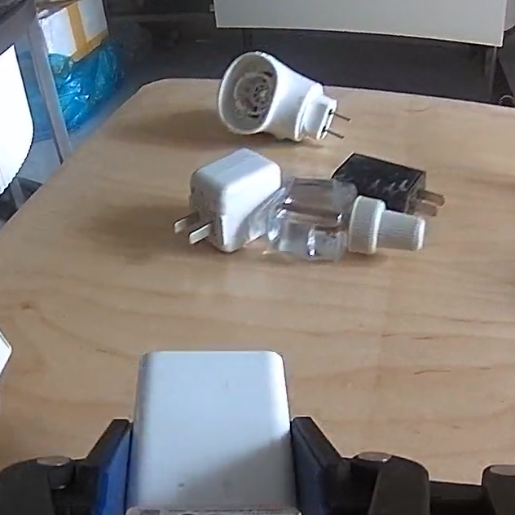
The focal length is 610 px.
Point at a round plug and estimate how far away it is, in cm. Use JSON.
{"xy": [270, 108], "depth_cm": 36.2}
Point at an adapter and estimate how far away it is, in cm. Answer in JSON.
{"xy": [233, 198], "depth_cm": 28.7}
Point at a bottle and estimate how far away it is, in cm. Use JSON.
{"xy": [327, 226], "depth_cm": 28.0}
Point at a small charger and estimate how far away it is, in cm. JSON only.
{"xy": [384, 186], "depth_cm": 30.6}
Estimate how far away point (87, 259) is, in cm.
32.1
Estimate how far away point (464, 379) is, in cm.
23.2
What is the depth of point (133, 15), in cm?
136.0
